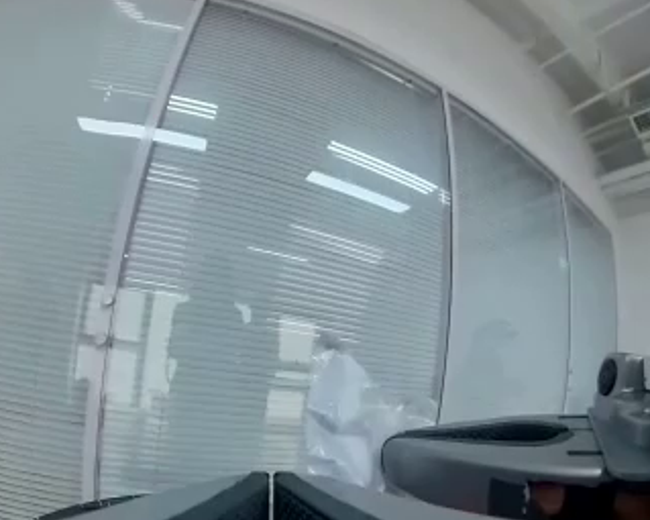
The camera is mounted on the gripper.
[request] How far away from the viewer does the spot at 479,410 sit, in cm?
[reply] 109.5
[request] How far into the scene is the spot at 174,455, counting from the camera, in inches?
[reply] 23.3
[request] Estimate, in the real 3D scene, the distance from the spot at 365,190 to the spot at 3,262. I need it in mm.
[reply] 1069
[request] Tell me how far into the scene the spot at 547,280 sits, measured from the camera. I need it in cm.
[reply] 150.8
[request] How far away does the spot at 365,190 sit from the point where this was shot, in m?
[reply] 1.048
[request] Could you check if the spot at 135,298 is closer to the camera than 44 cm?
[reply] No.
